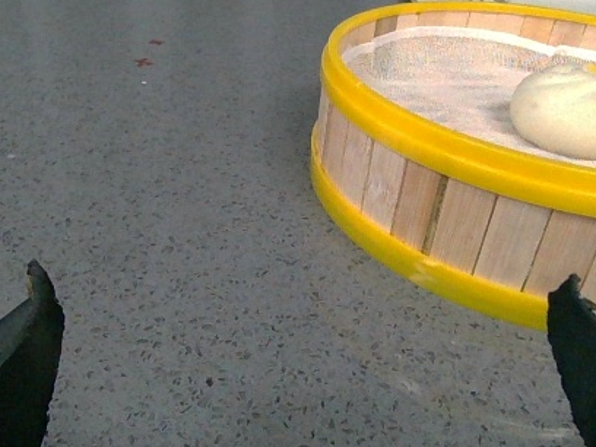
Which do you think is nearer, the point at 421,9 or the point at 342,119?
the point at 342,119

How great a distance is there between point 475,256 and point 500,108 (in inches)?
5.38

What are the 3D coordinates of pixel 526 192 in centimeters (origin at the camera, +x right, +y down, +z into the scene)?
(7.6, -1.1, 20.0)

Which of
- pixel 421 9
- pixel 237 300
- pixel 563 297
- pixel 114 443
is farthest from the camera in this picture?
pixel 421 9

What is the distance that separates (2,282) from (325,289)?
126 mm

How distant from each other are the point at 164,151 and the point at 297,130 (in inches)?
3.22

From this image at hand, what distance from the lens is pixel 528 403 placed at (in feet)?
0.649

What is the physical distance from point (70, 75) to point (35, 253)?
206 millimetres

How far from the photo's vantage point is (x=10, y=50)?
1.399 feet

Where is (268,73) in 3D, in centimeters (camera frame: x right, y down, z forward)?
(-2.2, -11.0, 42.3)

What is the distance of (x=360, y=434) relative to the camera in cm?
18.1

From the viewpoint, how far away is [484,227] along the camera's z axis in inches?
8.48

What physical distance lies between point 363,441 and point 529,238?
0.298 feet

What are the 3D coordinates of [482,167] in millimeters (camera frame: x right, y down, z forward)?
(63, -19, 204)

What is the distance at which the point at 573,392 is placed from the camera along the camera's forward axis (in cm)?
9.8

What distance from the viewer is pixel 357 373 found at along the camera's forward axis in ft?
0.658

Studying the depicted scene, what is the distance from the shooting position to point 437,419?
0.619 ft

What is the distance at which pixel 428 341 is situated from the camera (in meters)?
0.217

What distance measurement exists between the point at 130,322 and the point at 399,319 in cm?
9.9

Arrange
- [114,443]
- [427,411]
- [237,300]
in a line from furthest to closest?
[237,300] → [427,411] → [114,443]

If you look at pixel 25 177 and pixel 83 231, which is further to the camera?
pixel 25 177

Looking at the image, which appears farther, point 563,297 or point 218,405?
point 218,405

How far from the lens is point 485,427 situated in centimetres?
18.8
